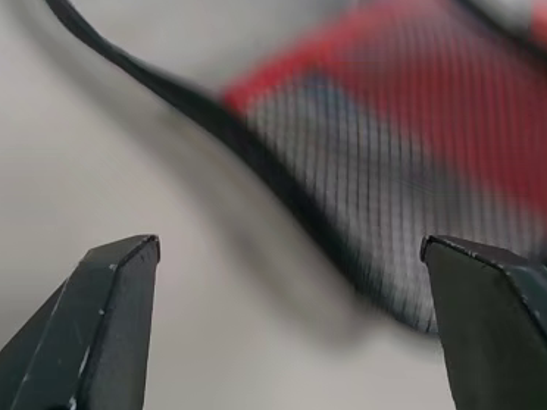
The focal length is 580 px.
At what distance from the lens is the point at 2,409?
5.9 centimetres

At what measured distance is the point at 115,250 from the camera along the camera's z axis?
3.34 inches

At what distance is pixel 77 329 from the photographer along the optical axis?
67 millimetres

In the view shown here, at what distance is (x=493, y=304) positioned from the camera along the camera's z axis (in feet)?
0.262

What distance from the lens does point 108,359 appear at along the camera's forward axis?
67mm

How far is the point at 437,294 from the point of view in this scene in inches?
4.05

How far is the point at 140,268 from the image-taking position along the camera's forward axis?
0.284ft

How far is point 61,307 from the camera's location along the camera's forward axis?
70 mm

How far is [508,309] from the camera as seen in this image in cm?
7.6
